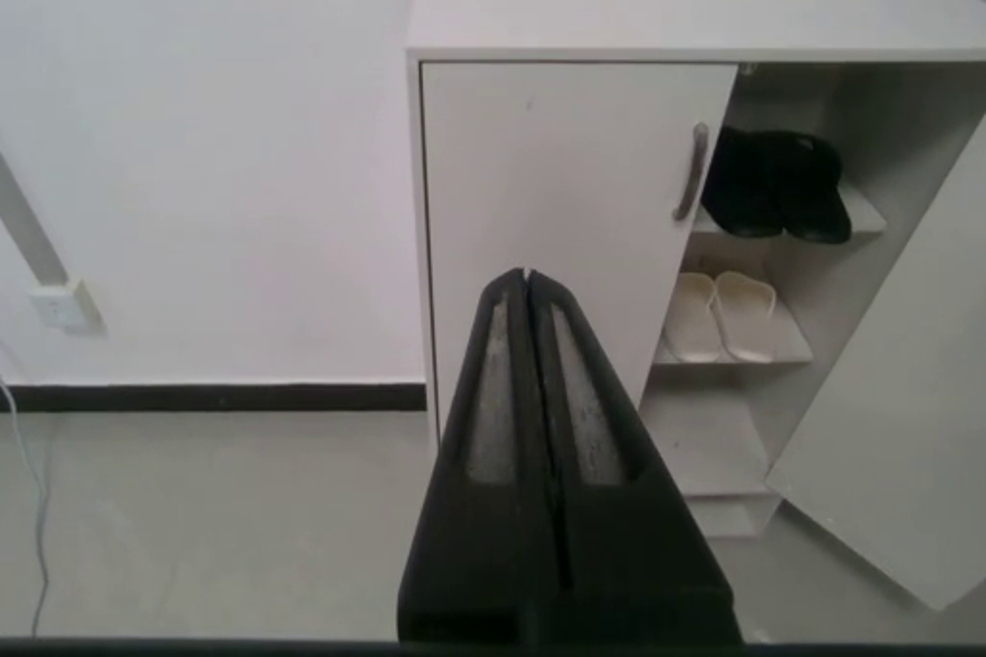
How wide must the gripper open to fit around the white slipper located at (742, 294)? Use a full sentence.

For the white slipper located at (742, 294), the width is 0.086 meters.

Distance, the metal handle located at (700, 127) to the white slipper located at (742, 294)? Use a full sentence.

From the metal handle located at (700, 127) to the white slipper located at (742, 294) it is 0.468 meters.

